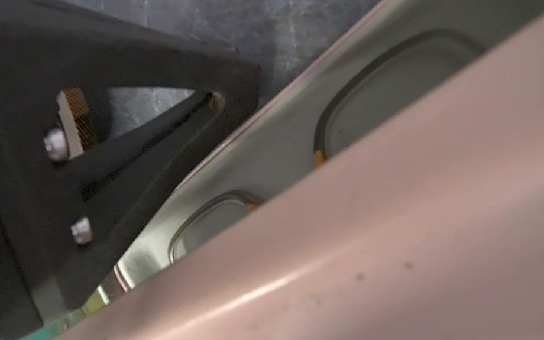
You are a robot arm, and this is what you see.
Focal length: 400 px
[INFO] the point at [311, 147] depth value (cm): 12
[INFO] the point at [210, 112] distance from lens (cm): 11
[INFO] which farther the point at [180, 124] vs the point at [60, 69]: point at [180, 124]
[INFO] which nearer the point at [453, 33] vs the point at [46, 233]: point at [46, 233]
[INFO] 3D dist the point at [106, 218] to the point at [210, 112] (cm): 4
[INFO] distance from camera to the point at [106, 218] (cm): 9
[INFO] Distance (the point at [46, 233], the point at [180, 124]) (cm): 4
